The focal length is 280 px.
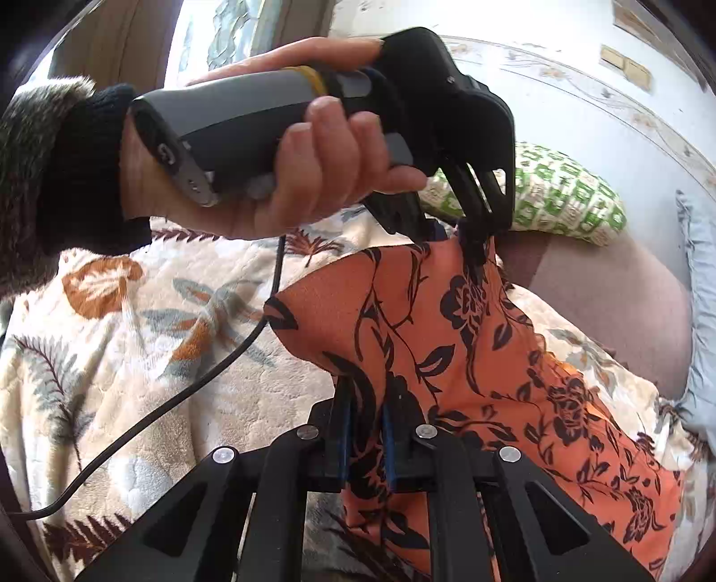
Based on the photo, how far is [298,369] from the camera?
0.22m

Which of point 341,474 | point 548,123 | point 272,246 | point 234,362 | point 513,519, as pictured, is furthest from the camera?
point 548,123

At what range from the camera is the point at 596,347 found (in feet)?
1.09

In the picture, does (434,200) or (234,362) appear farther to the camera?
(434,200)

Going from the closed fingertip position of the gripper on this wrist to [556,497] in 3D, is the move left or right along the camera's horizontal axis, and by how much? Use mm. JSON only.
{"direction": "right", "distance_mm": 44}

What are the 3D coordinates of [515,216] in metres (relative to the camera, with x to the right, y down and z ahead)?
(0.247, -0.145, 0.379)

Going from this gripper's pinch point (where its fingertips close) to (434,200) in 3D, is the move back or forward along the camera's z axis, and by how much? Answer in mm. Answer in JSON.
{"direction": "forward", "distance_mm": 286}

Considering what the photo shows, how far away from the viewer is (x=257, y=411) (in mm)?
181

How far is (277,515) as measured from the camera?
0.04m

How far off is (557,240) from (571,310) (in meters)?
0.13

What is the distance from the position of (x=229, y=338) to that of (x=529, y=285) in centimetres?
49.0

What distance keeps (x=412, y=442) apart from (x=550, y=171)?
1.591 ft

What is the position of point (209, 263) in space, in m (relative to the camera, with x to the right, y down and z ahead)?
(-0.193, -0.054, 0.305)

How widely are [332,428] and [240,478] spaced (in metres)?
0.03

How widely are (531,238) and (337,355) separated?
1.601ft

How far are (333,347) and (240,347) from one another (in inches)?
6.42

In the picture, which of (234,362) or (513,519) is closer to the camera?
(513,519)

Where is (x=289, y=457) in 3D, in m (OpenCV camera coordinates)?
(-0.019, 0.038, 0.061)

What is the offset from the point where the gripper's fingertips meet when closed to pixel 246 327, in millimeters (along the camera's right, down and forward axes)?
(-110, -16, 111)

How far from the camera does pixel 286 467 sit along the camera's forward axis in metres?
0.06

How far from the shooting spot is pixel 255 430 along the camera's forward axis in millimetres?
170

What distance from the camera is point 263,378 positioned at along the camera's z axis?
0.20 metres

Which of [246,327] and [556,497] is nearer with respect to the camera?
[556,497]

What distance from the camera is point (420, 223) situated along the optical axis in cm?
19.1

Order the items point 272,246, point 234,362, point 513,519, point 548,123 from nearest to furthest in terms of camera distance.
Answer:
point 513,519, point 234,362, point 272,246, point 548,123

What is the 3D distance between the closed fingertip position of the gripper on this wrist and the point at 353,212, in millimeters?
390

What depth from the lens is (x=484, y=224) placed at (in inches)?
6.39
